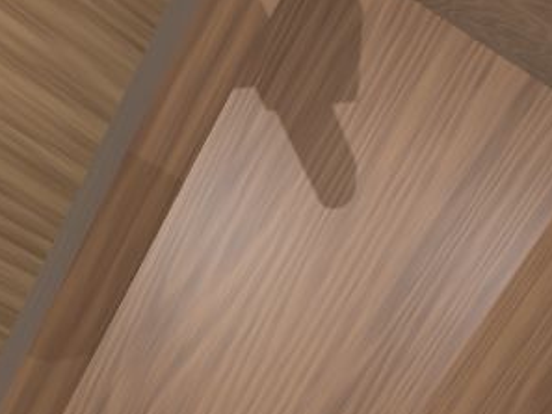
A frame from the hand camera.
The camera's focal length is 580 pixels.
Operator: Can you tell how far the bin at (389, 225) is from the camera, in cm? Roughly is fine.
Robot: 15cm
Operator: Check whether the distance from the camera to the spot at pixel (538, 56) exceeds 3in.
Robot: Yes
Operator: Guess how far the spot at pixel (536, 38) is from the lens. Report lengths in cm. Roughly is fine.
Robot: 11cm
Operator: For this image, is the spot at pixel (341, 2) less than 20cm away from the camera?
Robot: Yes
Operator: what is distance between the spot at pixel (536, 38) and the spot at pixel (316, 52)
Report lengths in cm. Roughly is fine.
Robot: 4cm
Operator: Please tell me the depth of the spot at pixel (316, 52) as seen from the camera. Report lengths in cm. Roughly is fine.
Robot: 13cm
